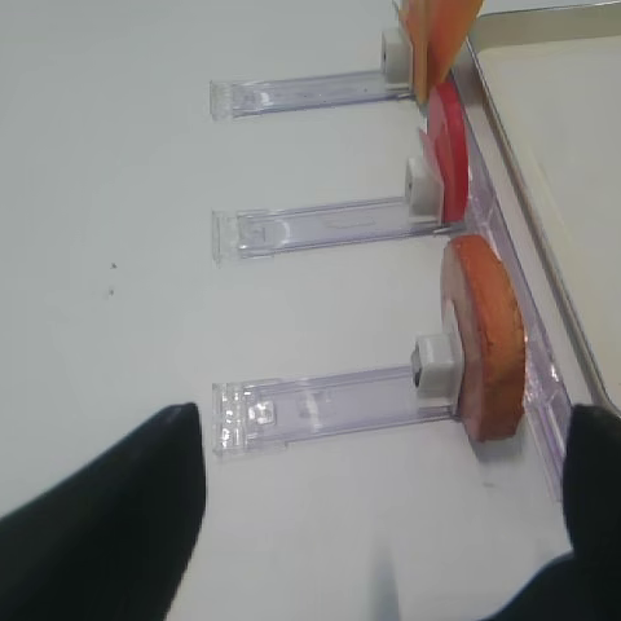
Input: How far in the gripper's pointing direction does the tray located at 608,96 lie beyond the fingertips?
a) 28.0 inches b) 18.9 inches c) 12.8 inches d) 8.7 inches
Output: c
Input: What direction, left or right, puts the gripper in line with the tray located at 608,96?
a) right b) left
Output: a
